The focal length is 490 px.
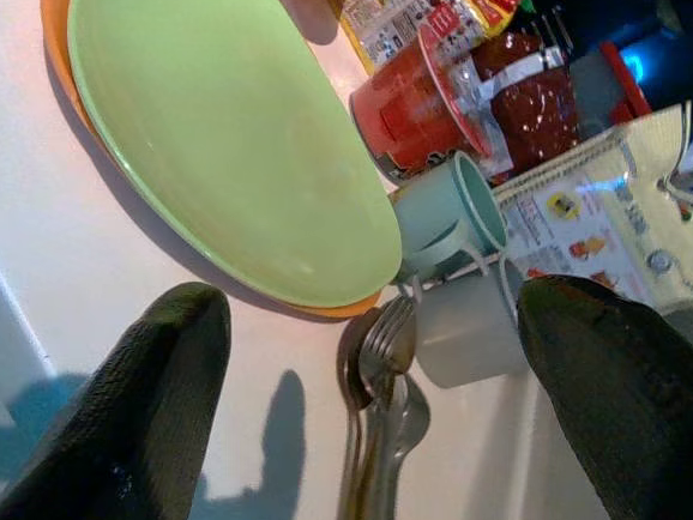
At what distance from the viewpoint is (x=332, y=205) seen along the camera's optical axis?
305mm

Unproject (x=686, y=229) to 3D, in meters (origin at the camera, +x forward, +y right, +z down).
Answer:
(0.405, 0.280, -0.025)

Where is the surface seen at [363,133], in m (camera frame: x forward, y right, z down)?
(0.424, 0.015, -0.110)

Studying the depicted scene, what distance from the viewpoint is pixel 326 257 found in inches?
10.47

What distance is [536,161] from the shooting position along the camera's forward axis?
0.461 meters

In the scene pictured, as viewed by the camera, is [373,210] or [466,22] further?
[466,22]

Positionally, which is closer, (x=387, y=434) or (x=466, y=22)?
(x=387, y=434)

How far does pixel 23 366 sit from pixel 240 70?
206 mm

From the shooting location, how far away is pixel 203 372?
0.275 ft

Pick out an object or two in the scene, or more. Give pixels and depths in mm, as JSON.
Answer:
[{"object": "orange plate", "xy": [64, 53], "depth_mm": 170}]

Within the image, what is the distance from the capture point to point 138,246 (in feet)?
0.607

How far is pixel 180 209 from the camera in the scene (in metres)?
0.190

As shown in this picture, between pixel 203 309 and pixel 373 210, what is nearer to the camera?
pixel 203 309

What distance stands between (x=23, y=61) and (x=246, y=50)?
0.145 meters

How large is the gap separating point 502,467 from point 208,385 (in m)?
0.324

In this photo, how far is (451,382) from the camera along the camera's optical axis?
1.167 ft

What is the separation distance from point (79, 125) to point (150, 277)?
65mm

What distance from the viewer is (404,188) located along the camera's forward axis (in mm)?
375
